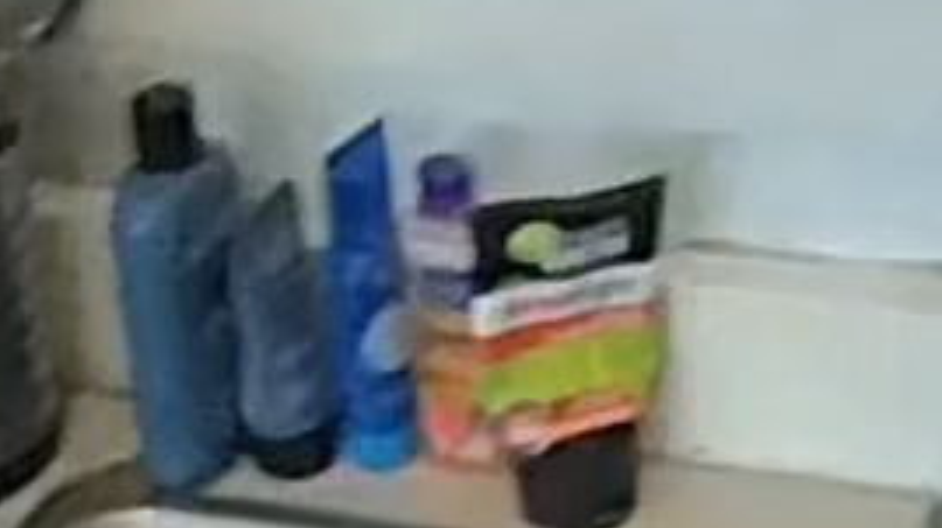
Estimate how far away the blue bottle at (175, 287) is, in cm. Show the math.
Endpoints: (175, 82), (172, 497)
True span ~ 16.1 cm
Span in pixels = sqrt((175 - 172)**2 + (497 - 82)**2) = 415 px
Focal length ~ 2380 px
Depth = focal length * true span / span in pixels = 2380 * 16.1 / 415 = 92.3 cm
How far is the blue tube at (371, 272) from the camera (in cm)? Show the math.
Endpoints: (351, 132), (381, 471)
True span ~ 13.0 cm
Span in pixels = sqrt((381 - 351)**2 + (471 - 132)**2) = 340 px
Depth = focal length * true span / span in pixels = 2380 * 13.0 / 340 = 91.0 cm
